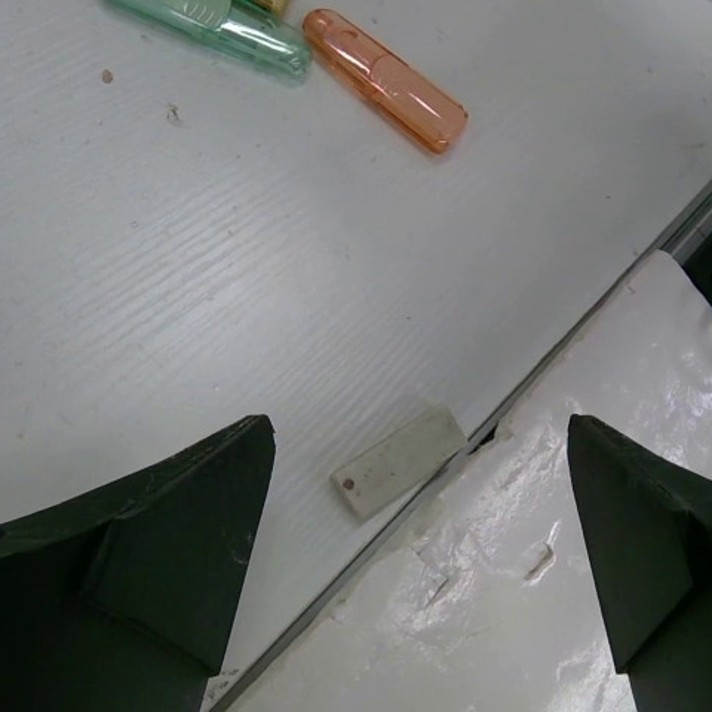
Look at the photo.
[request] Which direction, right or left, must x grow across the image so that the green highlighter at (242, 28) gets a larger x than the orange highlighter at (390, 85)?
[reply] Left
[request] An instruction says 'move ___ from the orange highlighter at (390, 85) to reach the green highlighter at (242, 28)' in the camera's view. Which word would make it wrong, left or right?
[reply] Right
